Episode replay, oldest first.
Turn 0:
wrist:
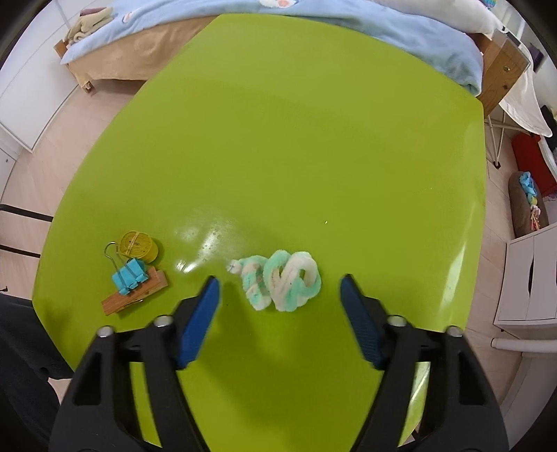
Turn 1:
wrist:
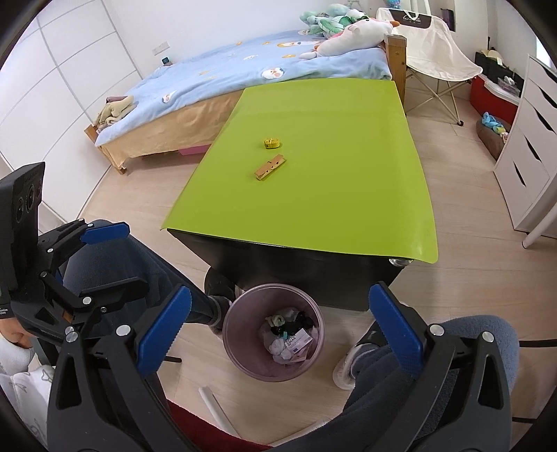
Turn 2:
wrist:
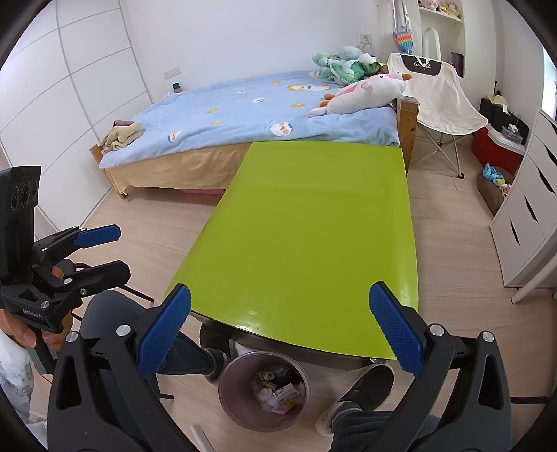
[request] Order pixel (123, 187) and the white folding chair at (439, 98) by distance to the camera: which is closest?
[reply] white folding chair at (439, 98)
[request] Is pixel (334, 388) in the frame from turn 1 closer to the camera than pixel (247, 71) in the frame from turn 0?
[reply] nope
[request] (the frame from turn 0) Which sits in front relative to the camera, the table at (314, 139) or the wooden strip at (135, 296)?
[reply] wooden strip
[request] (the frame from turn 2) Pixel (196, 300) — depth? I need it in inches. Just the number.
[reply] 14
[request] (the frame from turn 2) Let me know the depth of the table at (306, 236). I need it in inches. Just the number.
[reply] 16
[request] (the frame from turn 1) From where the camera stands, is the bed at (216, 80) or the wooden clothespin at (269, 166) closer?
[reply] wooden clothespin
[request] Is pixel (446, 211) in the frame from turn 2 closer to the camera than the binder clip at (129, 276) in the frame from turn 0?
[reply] nope
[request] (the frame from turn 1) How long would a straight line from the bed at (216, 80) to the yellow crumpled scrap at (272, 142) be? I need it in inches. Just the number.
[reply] 23
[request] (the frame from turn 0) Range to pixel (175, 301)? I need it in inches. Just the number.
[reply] 5
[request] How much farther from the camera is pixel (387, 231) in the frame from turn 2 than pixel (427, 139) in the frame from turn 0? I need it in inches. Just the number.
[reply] 9
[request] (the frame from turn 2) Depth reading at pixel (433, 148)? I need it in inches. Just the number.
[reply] 46
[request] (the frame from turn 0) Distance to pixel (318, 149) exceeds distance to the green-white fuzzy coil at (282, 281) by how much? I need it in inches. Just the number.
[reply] 2
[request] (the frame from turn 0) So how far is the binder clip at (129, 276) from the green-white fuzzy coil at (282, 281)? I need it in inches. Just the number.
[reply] 4
